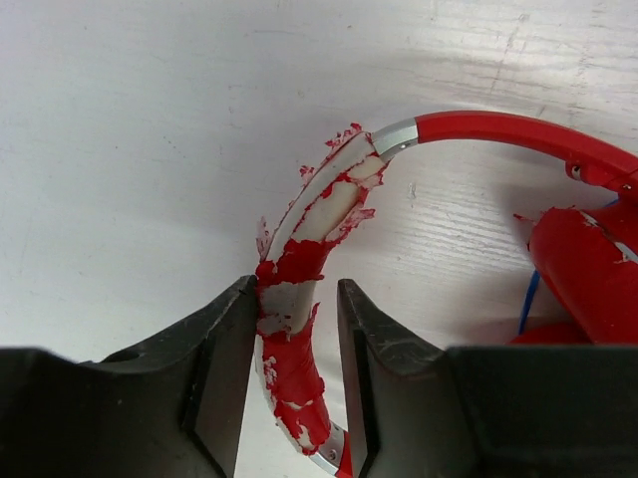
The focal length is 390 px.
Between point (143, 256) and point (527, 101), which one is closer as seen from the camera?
point (527, 101)

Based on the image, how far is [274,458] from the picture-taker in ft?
0.83

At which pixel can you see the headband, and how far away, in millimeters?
(319, 213), 130 millimeters

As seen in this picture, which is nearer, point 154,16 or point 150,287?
point 154,16

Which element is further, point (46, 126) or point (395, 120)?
point (46, 126)

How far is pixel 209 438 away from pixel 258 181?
0.12 m

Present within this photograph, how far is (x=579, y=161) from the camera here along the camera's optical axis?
0.436 ft

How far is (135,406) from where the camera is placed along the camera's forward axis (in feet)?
0.17

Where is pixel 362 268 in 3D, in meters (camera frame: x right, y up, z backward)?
(0.024, -0.012, -0.187)

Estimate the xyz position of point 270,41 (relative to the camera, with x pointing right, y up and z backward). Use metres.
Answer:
(-0.016, 0.079, -0.152)

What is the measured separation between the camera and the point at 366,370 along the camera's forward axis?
2.80 inches

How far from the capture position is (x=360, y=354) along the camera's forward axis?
0.08m

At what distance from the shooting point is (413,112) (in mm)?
155

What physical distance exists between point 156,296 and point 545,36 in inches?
8.32

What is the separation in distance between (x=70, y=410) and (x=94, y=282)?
199mm

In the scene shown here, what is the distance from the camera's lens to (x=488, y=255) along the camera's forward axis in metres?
0.17

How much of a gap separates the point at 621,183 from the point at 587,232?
0.82 inches

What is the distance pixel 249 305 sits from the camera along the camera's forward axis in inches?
5.08
